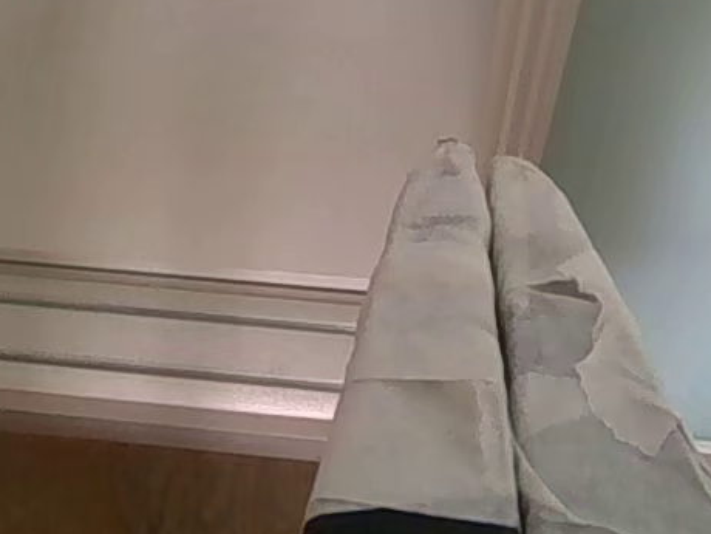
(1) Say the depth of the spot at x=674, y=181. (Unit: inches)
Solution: 13.5 inches or so.
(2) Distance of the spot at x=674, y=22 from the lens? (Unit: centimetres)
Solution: Around 27.4 centimetres.
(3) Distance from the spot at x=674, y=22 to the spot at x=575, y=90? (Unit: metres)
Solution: Close to 0.040 metres.
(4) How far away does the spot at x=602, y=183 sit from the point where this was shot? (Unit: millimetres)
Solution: 346 millimetres from the camera.
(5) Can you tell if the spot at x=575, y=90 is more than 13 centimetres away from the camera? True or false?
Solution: True
